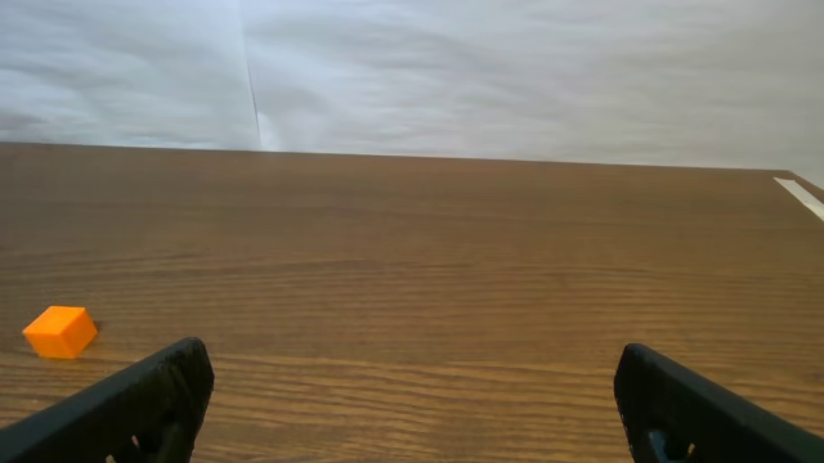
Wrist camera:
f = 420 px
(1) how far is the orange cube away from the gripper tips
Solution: It measures 0.315 m.
